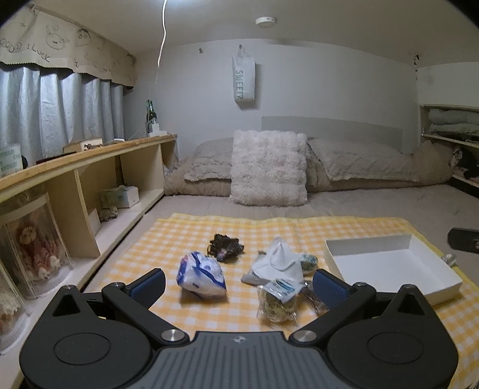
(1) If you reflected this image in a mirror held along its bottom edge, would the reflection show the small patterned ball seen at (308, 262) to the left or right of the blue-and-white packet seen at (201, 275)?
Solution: Right.
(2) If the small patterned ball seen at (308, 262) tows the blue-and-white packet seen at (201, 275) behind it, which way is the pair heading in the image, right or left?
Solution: Right.
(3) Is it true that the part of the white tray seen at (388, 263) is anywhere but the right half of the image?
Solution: No.
